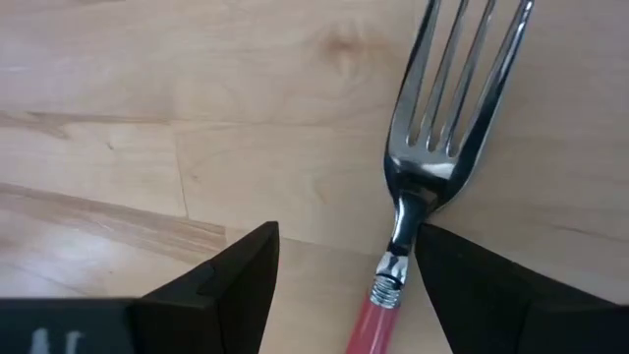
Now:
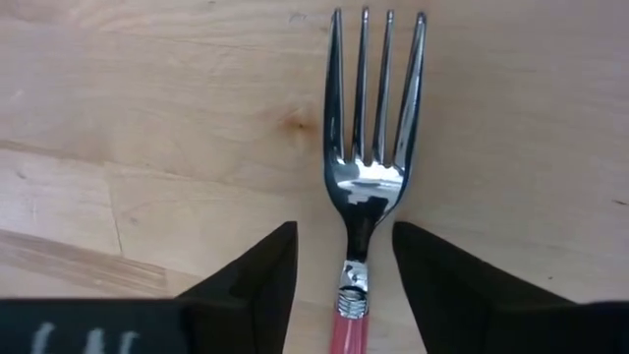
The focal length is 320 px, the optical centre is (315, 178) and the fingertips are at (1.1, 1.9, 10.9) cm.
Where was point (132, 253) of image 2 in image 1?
[195, 213]
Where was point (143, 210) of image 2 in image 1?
[204, 166]
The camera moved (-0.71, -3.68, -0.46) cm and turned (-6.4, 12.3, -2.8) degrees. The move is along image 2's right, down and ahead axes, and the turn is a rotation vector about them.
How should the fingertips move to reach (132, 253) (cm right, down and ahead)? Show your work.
In image 1: (195, 213)
Lens distortion: small
Corrected for the turn = (195, 213) rotated by (6.4, -12.3, 2.8) degrees = (108, 171)
Disparity in y = 171 - 253 = -82 px
Pixels from centre = 171 - 178 = -7 px
Depth = (focal length * move down - pixels from centre * move ahead) / disparity = (320 * (-3.68) - (-7) * (-0.46)) / (-82) = (-1177.6 - 3.22) / (-82) = -1180.82 / (-82) = 14.4 cm
Right of the camera = (x - centre x) * depth / focal length = (132 - 315) * 14.4 / 320 = -8.2 cm
Down from the camera = (y - centre y) * depth / focal length = (253 - 178) * 14.4 / 320 = 3.4 cm
From the fingertips = (right, down, depth) - fingertips = (-8.2, 3.4, 14.4) - (1.1, 1.9, 10.9) = (-9.3, 1.5, 3.5) cm
Would closing now pinch that exact spot? no
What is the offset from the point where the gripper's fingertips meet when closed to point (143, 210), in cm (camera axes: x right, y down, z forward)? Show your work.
In image 1: (204, 166)
Lens distortion: small
Corrected for the turn = (204, 166) rotated by (6.4, -12.3, 2.8) degrees = (119, 119)
Disparity in y = 119 - 210 = -91 px
Pixels from centre = 119 - 178 = -59 px
Depth = (focal length * move down - pixels from centre * move ahead) / disparity = (320 * (-3.68) - (-59) * (-0.46)) / (-91) = (-1177.6 - 27.14) / (-91) = -1204.74 / (-91) = 13.2 cm
Right of the camera = (x - centre x) * depth / focal length = (143 - 315) * 13.2 / 320 = -7.1 cm
Down from the camera = (y - centre y) * depth / focal length = (210 - 178) * 13.2 / 320 = 1.3 cm
From the fingertips = (right, down, depth) - fingertips = (-7.1, 1.3, 13.2) - (1.1, 1.9, 10.9) = (-8.2, -0.6, 2.3) cm
Would closing now pinch that exact spot? no
